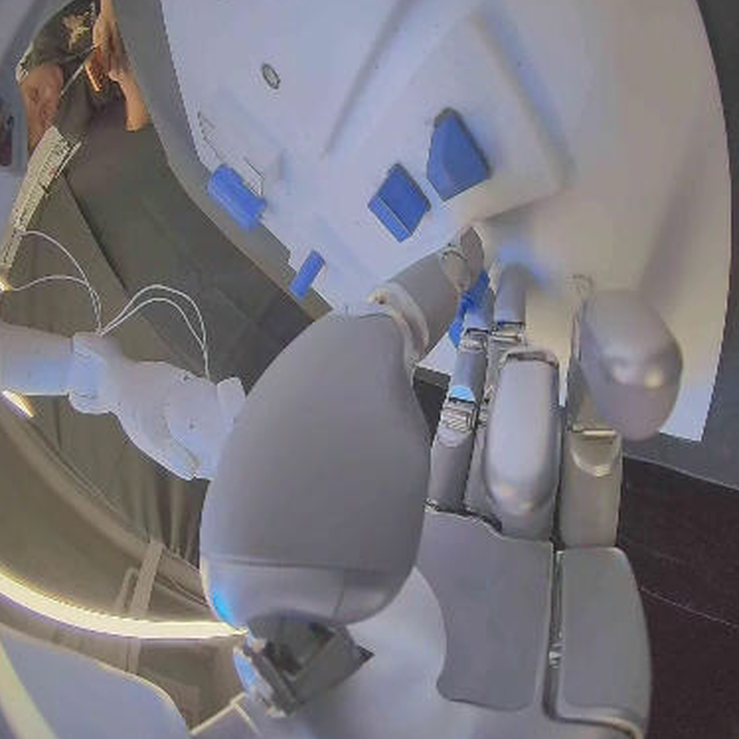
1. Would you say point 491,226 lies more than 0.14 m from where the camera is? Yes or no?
No
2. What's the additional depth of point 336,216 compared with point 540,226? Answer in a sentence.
Compared with point 540,226, point 336,216 is farther from the lens by 0.102 m.
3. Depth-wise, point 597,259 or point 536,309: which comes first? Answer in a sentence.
Checking point 597,259 against point 536,309, the one with less depth is point 597,259.
